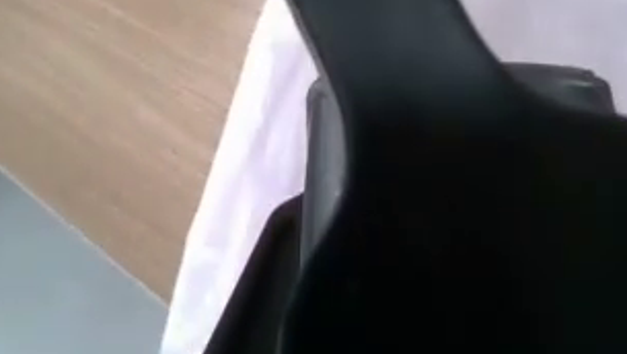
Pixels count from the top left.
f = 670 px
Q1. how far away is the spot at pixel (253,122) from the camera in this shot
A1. 252 mm from the camera.

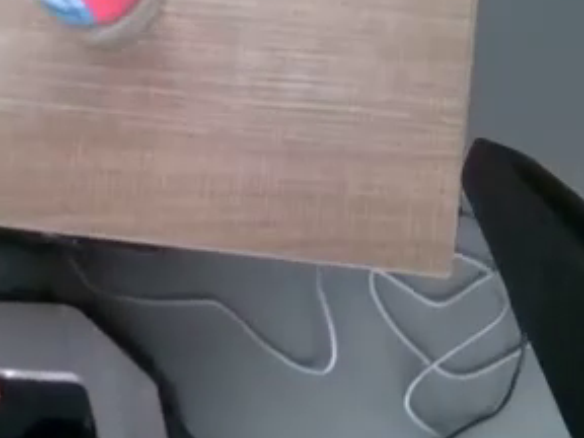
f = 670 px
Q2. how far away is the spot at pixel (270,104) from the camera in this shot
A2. 341 mm from the camera.

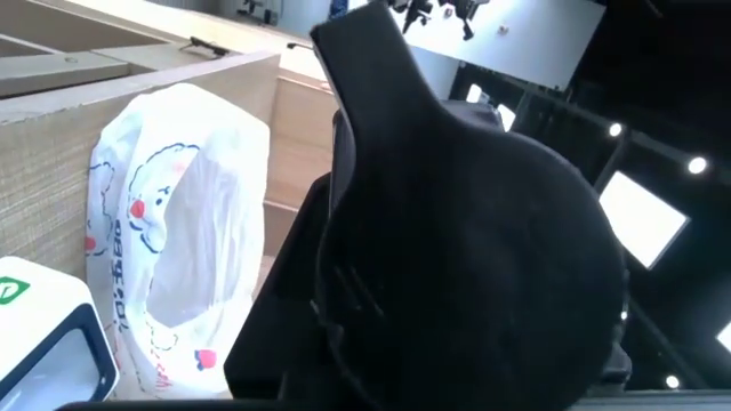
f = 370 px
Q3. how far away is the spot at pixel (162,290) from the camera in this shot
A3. 476 mm from the camera.

